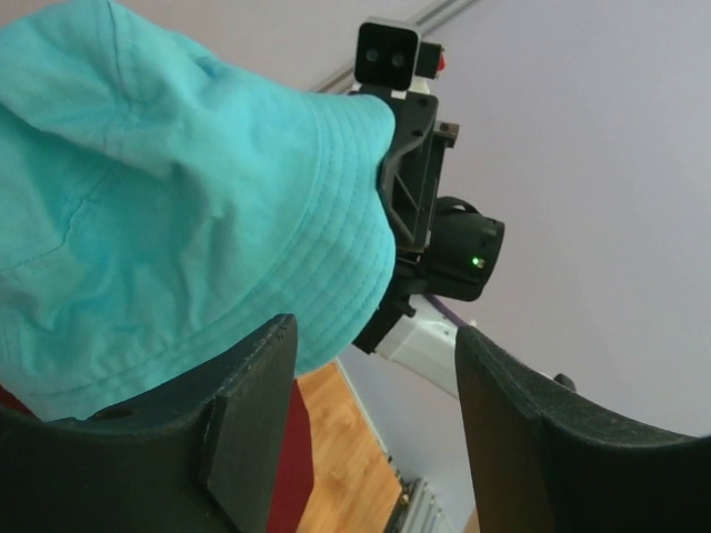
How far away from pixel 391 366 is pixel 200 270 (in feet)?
2.45

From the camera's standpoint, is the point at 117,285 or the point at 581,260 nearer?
the point at 117,285

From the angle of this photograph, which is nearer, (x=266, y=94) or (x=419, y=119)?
(x=266, y=94)

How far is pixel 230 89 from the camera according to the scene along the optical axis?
183 mm

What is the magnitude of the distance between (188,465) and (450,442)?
90.1 cm

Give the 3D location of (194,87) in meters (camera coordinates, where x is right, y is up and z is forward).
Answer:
(-0.058, 0.065, 0.175)

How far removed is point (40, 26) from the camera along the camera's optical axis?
0.545 feet

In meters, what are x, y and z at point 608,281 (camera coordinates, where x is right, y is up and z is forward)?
(0.411, -0.024, 0.758)

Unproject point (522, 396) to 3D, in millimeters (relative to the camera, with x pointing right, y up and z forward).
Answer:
(31, -24, 86)

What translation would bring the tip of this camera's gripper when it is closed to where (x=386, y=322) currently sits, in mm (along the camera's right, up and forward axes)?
(20, -27, 253)

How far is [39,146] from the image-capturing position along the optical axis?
184 millimetres

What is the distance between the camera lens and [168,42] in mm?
176

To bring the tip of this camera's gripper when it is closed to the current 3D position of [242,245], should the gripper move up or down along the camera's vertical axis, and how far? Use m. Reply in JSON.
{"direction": "up", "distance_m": 0.028}

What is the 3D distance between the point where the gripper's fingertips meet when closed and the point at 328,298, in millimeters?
67

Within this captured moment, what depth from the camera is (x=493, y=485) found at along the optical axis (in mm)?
95

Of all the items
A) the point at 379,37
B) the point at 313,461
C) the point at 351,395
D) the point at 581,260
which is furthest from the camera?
the point at 351,395

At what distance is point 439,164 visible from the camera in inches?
12.39

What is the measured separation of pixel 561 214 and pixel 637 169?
0.13 meters

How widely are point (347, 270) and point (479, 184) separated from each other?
64.5cm

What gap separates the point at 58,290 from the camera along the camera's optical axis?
0.20 metres

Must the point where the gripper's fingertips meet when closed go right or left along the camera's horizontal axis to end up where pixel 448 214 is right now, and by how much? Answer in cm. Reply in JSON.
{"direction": "right", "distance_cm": 6.7}

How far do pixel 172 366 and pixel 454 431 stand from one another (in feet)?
2.56

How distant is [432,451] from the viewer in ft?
3.01

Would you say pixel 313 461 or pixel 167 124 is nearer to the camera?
pixel 167 124

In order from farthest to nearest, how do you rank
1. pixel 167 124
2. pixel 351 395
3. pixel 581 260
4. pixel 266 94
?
pixel 351 395 > pixel 581 260 > pixel 266 94 > pixel 167 124

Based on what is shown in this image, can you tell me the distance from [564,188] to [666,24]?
26.5 cm

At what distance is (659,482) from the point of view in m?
0.04
